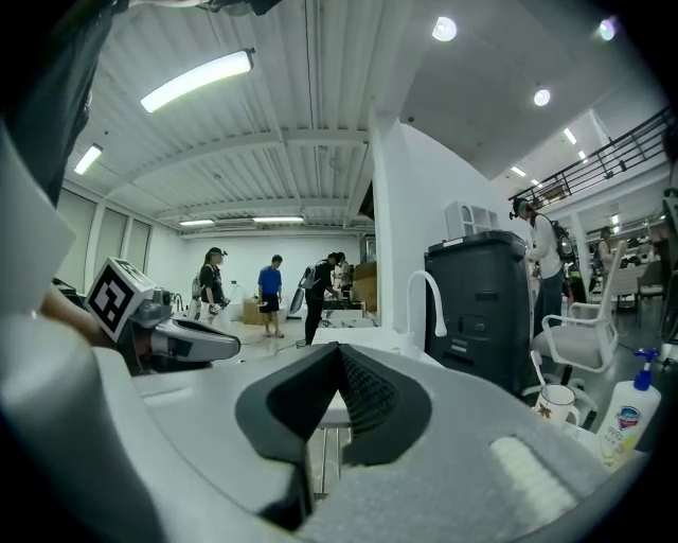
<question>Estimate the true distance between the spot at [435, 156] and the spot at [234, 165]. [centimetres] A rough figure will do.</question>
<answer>326cm.</answer>
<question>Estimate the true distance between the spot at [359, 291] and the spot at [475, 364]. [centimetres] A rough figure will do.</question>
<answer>160cm.</answer>
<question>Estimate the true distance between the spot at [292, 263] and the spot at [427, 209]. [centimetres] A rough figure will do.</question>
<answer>318cm.</answer>
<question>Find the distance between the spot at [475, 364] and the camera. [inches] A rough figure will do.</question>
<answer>24in.</answer>
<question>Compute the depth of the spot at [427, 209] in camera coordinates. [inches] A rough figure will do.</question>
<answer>78in.</answer>
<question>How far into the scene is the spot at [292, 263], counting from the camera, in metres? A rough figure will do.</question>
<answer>3.95m.</answer>
